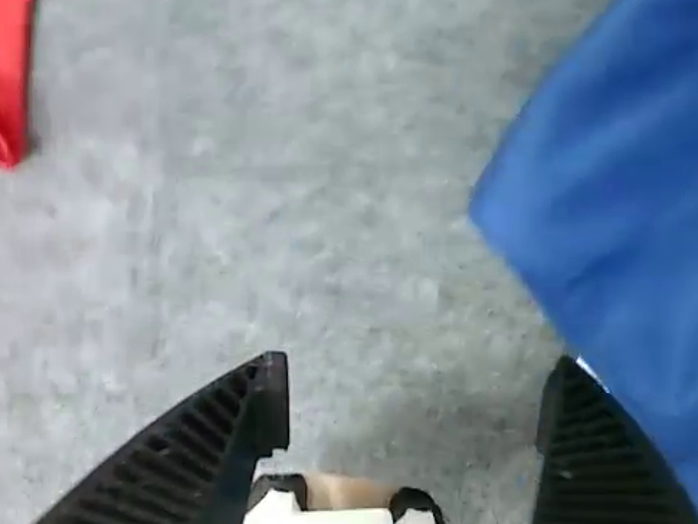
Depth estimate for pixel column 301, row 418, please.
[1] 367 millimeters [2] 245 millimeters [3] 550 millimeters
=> 2
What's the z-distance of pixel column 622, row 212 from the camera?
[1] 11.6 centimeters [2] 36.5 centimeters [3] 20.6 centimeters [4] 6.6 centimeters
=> 3
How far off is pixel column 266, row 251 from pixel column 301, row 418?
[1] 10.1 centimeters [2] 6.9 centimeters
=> 2
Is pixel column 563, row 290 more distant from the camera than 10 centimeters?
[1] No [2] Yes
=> 2
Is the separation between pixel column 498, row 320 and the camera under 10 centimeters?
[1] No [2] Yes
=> 1
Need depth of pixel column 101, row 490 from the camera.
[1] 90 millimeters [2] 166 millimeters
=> 1
